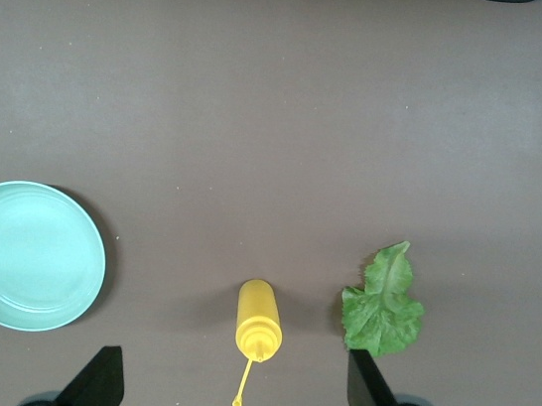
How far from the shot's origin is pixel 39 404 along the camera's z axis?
105mm

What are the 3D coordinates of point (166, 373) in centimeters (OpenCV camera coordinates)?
(-15.0, 24.4, 53.4)

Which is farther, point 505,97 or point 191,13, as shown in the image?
point 505,97

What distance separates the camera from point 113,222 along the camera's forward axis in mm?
506

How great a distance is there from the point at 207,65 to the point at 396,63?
241 mm

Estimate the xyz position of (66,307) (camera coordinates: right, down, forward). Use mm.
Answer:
(-276, 140, 504)

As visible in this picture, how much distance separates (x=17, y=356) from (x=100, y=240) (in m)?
0.220

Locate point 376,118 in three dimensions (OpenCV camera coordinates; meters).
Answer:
(0.138, -0.110, 0.508)

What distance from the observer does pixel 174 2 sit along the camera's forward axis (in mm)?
479

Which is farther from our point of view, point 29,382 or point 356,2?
point 29,382

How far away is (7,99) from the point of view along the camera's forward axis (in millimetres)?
481

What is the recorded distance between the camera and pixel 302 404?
0.551m

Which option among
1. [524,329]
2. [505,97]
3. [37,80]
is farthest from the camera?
[524,329]

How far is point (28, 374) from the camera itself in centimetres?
52.4

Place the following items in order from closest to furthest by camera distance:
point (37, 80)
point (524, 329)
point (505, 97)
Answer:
point (37, 80) → point (505, 97) → point (524, 329)

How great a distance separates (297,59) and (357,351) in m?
0.426

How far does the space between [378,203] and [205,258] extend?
246 mm

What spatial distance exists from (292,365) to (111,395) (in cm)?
44.8

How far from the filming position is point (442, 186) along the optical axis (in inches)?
20.62

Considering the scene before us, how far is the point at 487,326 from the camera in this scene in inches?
21.71

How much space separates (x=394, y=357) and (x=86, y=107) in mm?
543

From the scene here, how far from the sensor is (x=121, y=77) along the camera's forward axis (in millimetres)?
485
